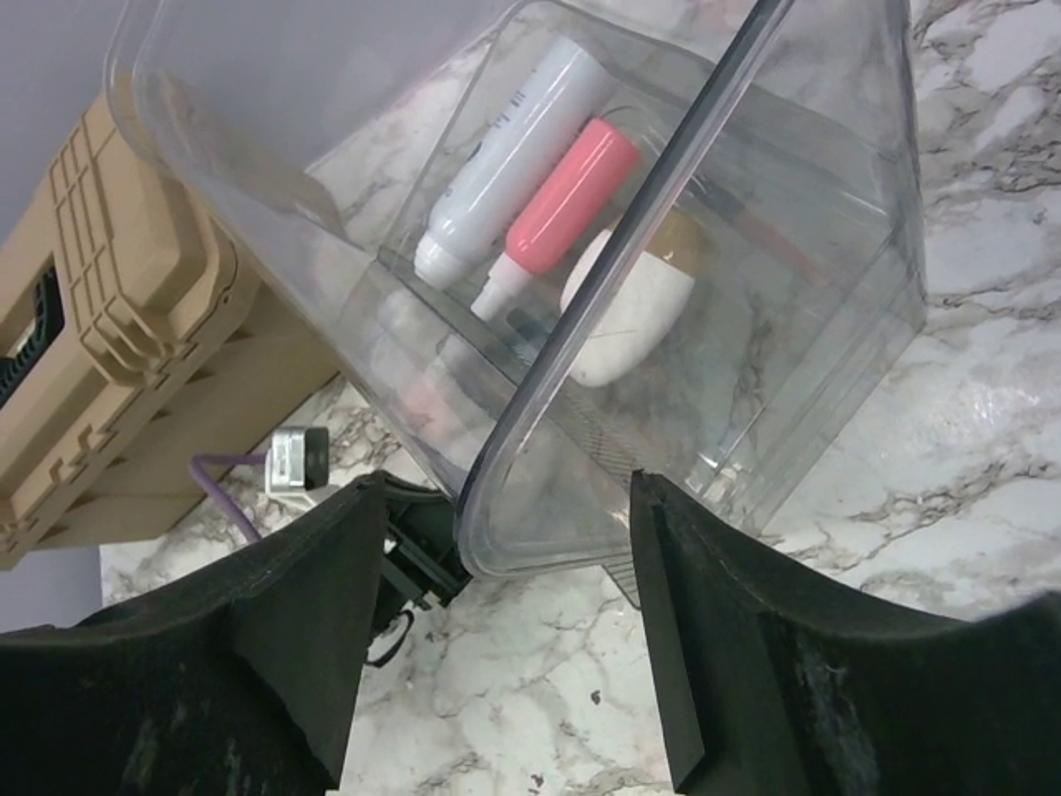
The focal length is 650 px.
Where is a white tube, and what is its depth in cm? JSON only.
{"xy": [566, 90], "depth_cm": 34.6}
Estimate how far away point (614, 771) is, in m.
0.44
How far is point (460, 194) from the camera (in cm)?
36.7
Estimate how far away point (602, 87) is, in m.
0.34
